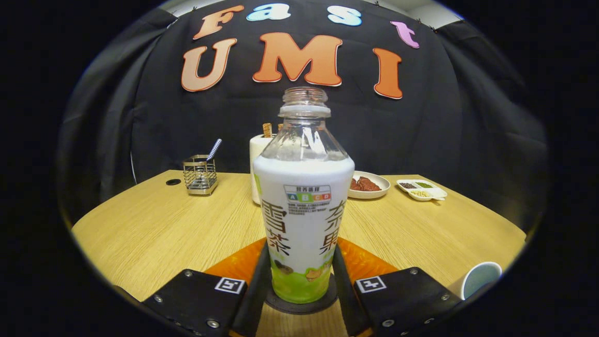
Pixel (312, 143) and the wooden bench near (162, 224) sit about 31.4cm from each other.
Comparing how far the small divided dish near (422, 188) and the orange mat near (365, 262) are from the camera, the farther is the small divided dish.
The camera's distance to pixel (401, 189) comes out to 44.1cm.
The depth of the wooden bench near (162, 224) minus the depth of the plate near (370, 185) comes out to -22.5cm.
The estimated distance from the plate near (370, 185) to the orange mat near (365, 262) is 37.9cm.
